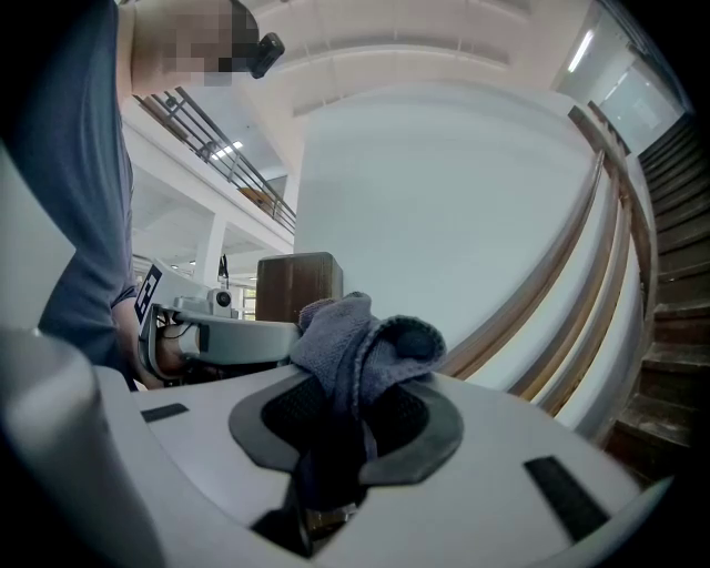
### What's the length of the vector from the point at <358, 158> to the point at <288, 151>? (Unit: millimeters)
5026

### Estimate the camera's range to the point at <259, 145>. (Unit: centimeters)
320.9

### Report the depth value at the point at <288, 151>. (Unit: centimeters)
382.5

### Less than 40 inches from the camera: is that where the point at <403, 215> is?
Yep

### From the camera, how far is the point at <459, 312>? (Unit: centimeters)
37.7

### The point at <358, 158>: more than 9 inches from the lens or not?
Yep

